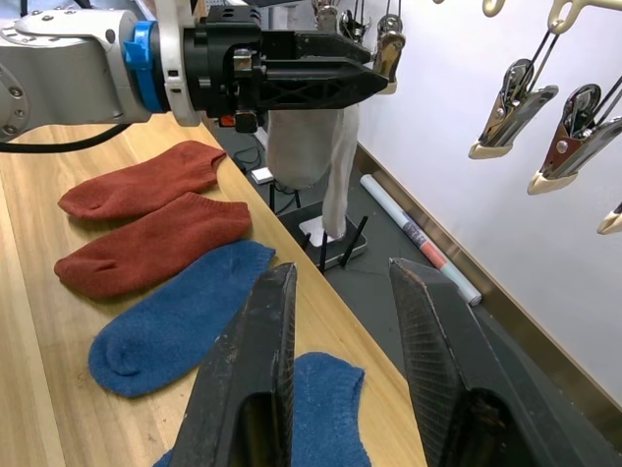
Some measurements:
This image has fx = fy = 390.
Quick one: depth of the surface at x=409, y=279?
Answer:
8.6 centimeters
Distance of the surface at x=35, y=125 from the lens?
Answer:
23.3 centimeters
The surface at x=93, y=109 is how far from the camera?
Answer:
23.0 centimeters
